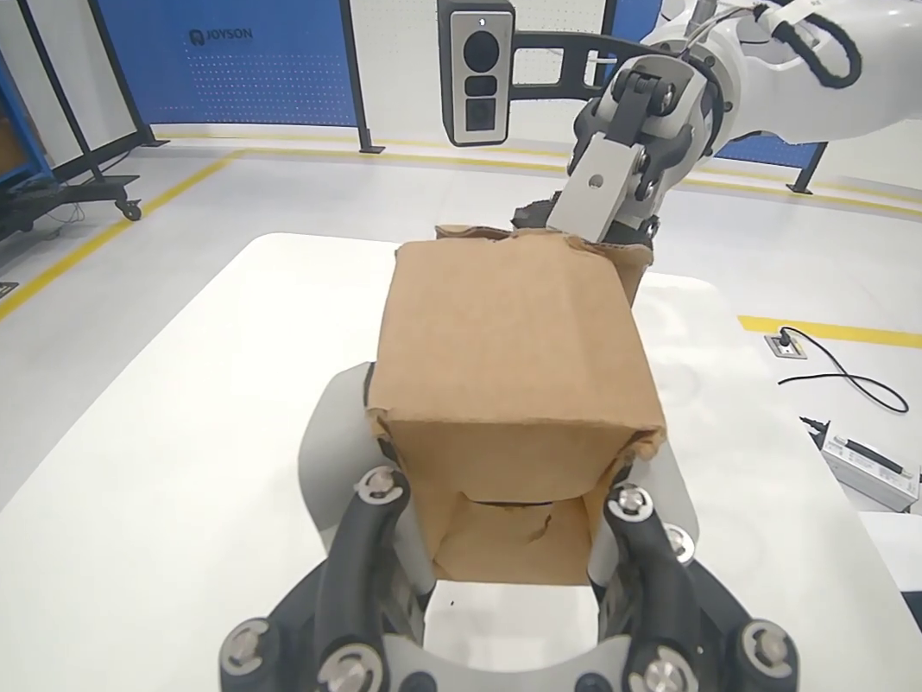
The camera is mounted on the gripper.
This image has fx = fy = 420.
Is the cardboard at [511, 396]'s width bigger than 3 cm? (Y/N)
Y
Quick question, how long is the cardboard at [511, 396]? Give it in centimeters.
Roughly 10.7 cm at its longest.
